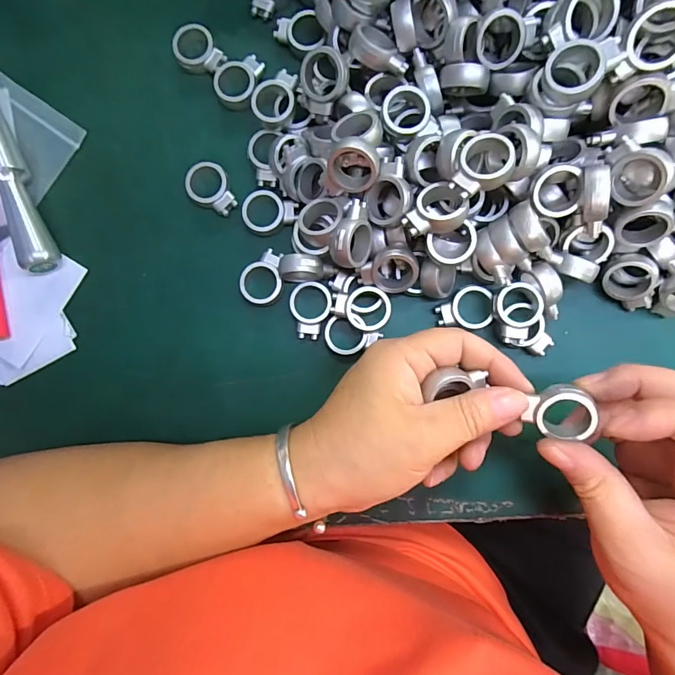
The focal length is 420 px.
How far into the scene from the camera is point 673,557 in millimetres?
168

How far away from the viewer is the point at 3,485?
0.644ft

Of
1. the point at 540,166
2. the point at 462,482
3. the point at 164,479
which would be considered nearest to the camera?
the point at 164,479

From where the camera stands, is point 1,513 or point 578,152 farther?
point 578,152

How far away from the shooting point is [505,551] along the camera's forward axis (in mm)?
353

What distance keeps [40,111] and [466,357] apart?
30.2 centimetres

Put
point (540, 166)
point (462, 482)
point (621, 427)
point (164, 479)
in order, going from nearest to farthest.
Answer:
point (621, 427) → point (164, 479) → point (540, 166) → point (462, 482)

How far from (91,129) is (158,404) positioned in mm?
181

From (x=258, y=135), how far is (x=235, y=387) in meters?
0.155

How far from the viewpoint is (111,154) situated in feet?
0.877

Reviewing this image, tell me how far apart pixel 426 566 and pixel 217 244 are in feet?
0.883

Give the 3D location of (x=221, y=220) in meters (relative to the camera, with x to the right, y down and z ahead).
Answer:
(-0.074, -0.074, 0.264)

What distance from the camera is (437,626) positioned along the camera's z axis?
192 millimetres

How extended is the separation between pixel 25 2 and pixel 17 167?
0.383 feet

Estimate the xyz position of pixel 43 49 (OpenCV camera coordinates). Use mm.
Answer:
(-194, -190, 275)

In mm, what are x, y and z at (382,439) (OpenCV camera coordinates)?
(19, 44, 181)

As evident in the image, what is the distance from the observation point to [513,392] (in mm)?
192

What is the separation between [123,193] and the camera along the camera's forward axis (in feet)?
0.879

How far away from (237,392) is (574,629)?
1.150 ft

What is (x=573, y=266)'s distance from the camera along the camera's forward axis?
0.234 m

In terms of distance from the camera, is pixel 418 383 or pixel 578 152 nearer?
pixel 418 383

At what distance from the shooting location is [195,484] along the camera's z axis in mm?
195

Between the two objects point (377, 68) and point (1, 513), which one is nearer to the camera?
point (1, 513)
